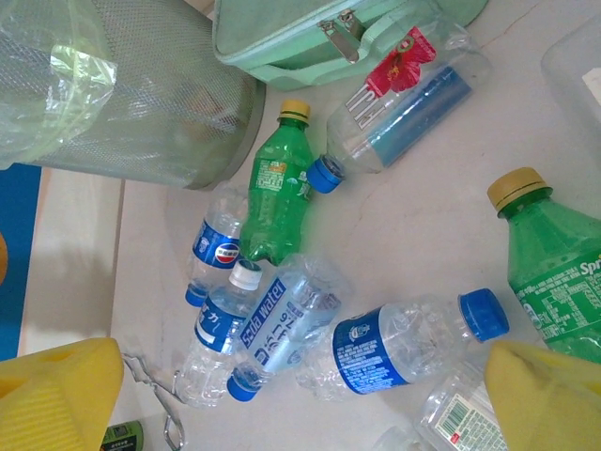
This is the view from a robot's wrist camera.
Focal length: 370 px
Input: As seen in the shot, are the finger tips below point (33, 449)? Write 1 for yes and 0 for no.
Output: 0.
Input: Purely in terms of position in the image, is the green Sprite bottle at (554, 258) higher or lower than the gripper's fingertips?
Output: In the image, the green Sprite bottle at (554, 258) appears higher than the gripper's fingertips.
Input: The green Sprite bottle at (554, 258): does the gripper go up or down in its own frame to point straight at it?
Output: It's down.
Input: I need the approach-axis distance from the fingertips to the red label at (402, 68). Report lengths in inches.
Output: It's 9 inches.
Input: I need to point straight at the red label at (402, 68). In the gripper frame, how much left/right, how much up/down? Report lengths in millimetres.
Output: It's 71 millimetres to the right and 55 millimetres up.
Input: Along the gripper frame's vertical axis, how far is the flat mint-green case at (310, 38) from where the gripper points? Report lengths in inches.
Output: Shift 3 inches up.
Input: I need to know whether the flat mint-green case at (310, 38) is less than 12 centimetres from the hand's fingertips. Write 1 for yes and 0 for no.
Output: 0
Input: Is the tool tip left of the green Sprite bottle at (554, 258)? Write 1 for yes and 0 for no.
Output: 1
